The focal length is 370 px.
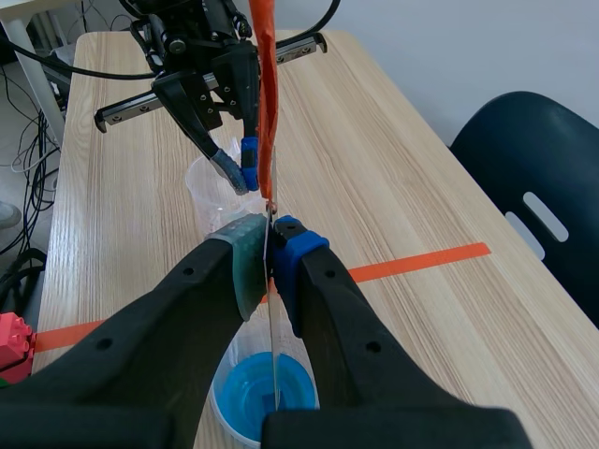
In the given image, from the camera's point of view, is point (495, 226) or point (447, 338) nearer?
point (447, 338)

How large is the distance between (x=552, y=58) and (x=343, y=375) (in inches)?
35.39

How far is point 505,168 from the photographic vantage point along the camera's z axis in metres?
0.680

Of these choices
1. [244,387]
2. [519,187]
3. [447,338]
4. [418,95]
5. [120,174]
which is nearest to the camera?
[244,387]

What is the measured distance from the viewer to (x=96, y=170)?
498 millimetres

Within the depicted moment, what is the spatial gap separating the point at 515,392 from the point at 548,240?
352 millimetres

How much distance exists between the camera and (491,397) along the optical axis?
0.364m

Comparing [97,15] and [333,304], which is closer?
[333,304]

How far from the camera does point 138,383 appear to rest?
0.211ft

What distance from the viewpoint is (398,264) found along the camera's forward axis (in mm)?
456

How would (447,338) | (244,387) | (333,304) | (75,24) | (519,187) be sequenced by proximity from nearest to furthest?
(333,304), (244,387), (447,338), (519,187), (75,24)

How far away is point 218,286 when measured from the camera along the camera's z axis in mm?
93

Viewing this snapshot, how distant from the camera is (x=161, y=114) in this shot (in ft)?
1.939

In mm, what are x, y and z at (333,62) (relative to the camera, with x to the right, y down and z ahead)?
(59, -338, 767)

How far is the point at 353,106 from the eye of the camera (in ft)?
2.195

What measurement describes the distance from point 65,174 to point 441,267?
0.510m

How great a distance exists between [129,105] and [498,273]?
1.471 ft

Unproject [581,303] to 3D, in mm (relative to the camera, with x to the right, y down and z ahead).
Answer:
(433, 127, 566)

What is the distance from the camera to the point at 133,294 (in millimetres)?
391

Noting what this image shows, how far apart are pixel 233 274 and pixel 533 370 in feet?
1.357

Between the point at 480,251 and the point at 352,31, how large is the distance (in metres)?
0.686

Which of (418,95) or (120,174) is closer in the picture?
(120,174)

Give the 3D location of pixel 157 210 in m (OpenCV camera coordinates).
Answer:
(-0.189, -0.015, 0.466)
